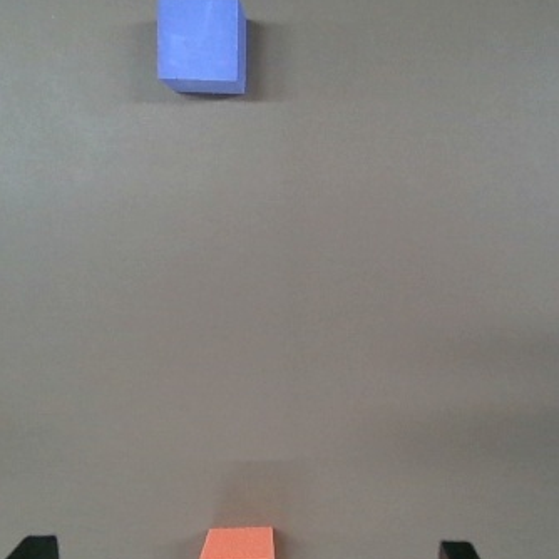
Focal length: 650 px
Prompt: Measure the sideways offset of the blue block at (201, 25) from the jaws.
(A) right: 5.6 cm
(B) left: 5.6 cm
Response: B

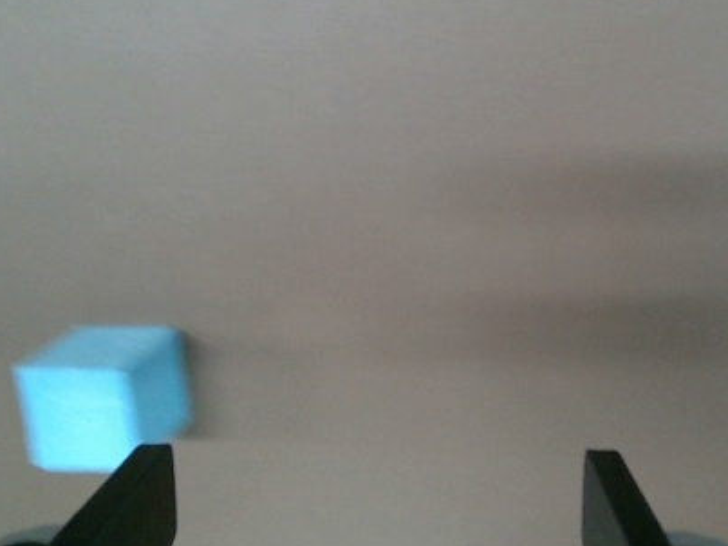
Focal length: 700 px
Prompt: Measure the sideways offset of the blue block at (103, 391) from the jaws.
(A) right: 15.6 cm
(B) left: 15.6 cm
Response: B

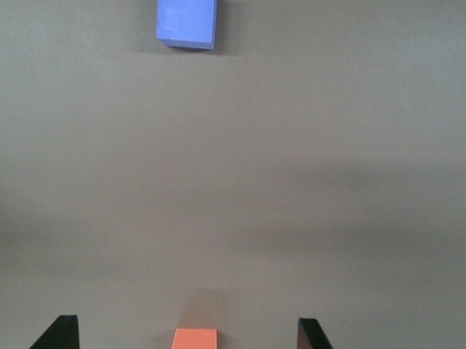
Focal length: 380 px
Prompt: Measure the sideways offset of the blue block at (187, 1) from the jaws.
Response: left: 1.7 cm

